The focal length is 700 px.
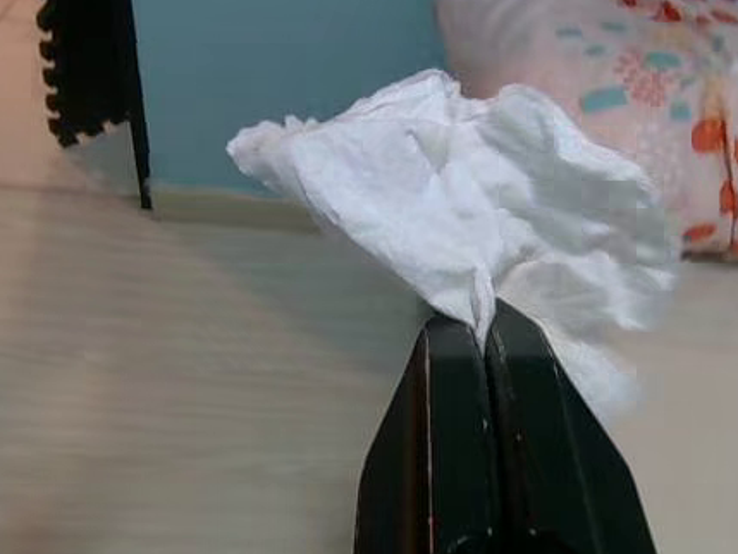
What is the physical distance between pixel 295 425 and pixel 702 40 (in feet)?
2.277

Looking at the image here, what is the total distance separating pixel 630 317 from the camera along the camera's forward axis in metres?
0.136

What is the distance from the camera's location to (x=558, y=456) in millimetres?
72

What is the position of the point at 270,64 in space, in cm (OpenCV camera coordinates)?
(-13.8, -30.0, 98.6)

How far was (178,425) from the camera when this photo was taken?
0.969m

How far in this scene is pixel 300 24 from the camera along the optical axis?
37.12 inches

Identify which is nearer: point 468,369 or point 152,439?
point 468,369

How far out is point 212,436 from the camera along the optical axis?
96.5cm

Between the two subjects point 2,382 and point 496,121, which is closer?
point 496,121

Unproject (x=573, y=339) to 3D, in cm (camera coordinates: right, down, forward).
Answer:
(4.1, 1.3, 14.0)

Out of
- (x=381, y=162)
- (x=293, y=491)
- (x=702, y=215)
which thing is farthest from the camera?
(x=293, y=491)

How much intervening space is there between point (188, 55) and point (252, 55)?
8.8 centimetres

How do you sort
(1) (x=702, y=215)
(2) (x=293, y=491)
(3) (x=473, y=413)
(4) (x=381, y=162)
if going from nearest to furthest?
(3) (x=473, y=413)
(4) (x=381, y=162)
(1) (x=702, y=215)
(2) (x=293, y=491)

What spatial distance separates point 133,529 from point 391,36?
705mm

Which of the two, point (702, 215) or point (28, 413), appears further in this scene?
point (28, 413)

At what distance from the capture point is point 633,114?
1.795 feet

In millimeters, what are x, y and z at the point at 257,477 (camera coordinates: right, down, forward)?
(-142, 255, 933)

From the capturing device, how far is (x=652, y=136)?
0.537m

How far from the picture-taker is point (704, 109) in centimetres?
55.5

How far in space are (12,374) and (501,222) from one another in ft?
3.327

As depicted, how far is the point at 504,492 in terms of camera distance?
2.82 inches

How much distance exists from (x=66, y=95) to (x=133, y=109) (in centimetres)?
21.4

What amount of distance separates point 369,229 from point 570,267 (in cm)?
4.2
